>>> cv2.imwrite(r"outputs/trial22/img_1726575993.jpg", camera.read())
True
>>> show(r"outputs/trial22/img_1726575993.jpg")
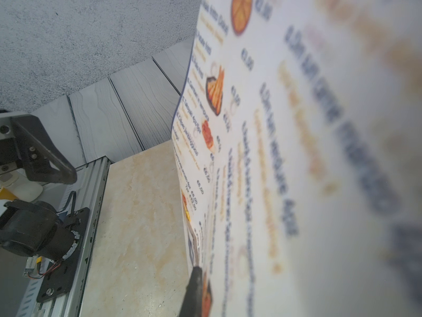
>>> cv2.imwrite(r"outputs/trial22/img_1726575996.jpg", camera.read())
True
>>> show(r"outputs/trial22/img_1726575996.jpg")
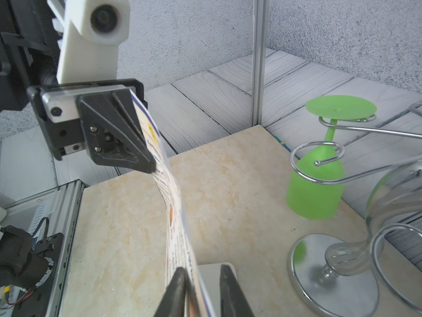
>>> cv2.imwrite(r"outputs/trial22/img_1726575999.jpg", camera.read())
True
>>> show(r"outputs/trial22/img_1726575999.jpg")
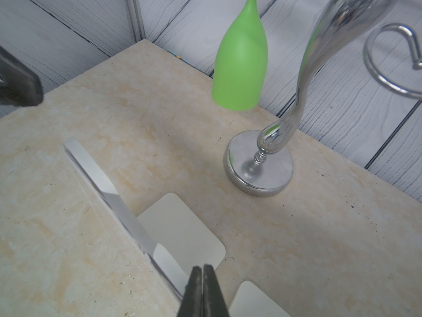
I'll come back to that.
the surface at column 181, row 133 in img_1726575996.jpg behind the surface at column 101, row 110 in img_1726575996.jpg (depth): 52.5 centimeters
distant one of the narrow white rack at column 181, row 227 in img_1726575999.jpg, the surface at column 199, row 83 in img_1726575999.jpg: the surface at column 199, row 83 in img_1726575999.jpg
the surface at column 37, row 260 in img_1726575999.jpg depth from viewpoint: 25.6 centimeters
